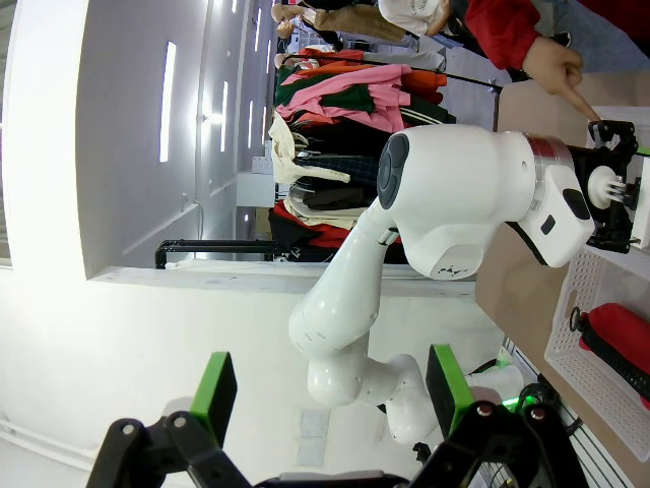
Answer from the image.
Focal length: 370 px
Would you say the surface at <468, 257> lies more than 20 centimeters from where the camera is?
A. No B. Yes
B. Yes
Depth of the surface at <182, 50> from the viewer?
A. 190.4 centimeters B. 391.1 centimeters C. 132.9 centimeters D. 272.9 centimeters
D. 272.9 centimeters
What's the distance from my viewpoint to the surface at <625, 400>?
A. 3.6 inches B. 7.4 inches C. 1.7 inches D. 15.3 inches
D. 15.3 inches
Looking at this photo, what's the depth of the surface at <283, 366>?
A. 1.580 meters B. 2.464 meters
A. 1.580 meters
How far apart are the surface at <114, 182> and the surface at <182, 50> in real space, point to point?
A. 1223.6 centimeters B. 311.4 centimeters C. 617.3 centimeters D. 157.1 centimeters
D. 157.1 centimeters
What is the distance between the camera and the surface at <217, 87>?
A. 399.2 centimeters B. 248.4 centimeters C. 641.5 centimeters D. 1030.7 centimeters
A. 399.2 centimeters
